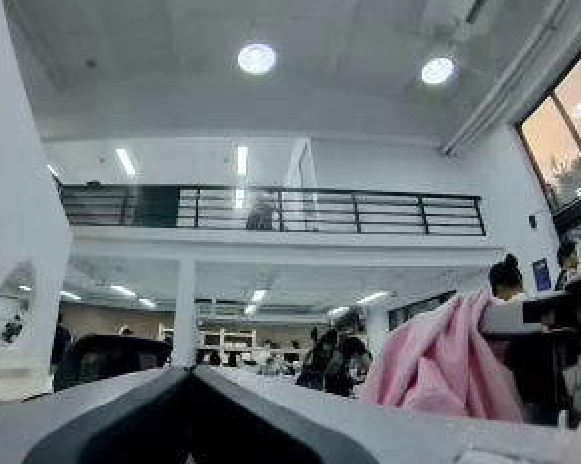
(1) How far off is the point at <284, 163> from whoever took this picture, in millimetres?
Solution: 7192 millimetres
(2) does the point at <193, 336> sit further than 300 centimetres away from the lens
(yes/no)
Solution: yes
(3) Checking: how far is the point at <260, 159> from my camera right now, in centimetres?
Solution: 697.0 centimetres
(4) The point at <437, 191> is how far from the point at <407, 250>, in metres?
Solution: 1.924 metres
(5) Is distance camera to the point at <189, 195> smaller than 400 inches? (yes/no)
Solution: yes
